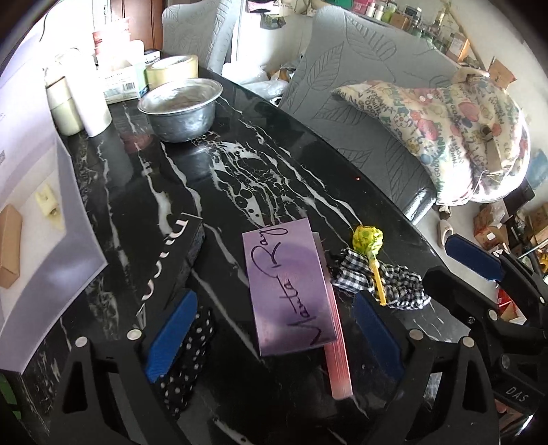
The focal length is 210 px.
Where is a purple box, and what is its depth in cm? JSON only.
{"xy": [294, 320], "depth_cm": 12.4}
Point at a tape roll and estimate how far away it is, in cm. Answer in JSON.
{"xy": [162, 71], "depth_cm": 24.7}
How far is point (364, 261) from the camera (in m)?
0.151
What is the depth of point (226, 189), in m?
0.192
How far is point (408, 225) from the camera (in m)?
0.205
